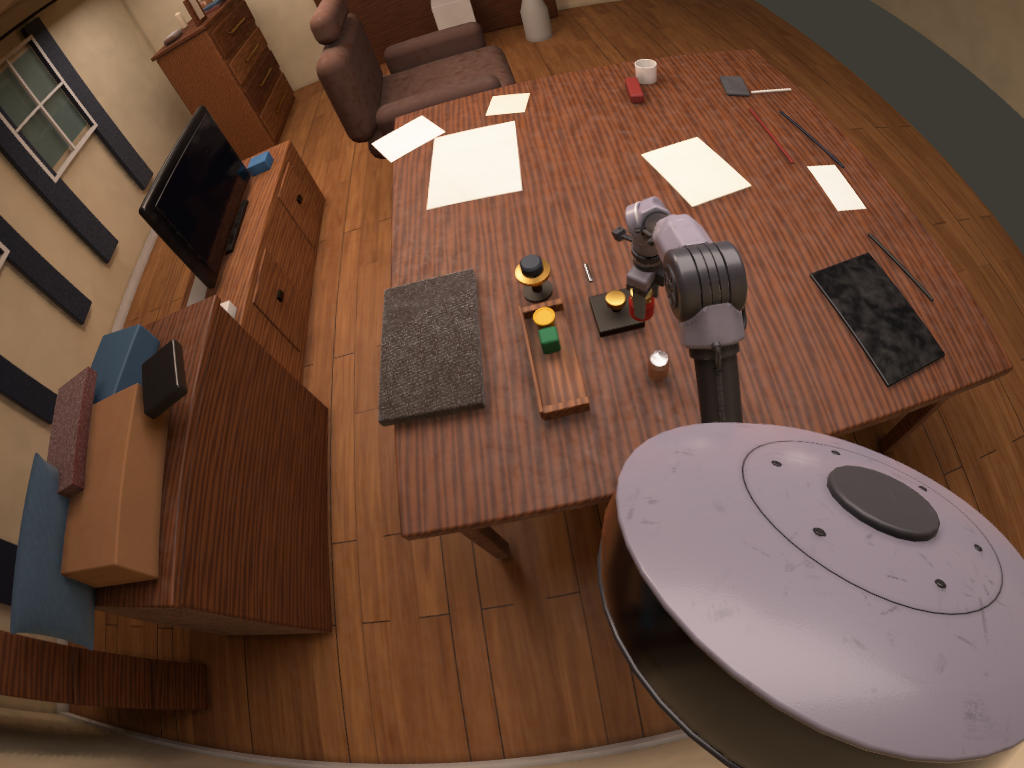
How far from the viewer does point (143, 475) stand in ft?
3.96

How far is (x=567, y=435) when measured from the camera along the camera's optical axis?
4.117 ft

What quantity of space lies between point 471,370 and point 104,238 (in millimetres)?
3841

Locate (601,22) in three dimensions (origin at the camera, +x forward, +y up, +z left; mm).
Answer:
(4086, 3566, -883)

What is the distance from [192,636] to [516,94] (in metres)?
3.07

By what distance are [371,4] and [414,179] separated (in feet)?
11.94

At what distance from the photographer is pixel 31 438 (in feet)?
7.37

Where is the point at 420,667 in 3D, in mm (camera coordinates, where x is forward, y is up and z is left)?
(1767, -1116, 360)

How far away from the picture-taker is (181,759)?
1.40 m

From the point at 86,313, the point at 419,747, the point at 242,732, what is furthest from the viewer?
the point at 86,313

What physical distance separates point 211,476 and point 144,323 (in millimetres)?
2726

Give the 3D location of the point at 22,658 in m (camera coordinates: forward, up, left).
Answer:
(0.967, -0.937, 1.671)

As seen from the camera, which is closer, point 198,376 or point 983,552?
point 983,552

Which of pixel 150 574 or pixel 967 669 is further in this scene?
pixel 150 574

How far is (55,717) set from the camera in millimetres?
1617

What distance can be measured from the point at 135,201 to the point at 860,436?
5610mm

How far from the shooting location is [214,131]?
89.54 inches

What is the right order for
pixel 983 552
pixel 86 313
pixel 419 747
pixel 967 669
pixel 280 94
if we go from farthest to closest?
pixel 280 94 → pixel 86 313 → pixel 419 747 → pixel 983 552 → pixel 967 669

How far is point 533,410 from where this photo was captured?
51.48 inches

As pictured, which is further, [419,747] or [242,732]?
[242,732]

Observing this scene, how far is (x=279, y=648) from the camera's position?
6.201 feet

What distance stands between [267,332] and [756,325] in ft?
6.98

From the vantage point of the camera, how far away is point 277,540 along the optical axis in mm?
1714
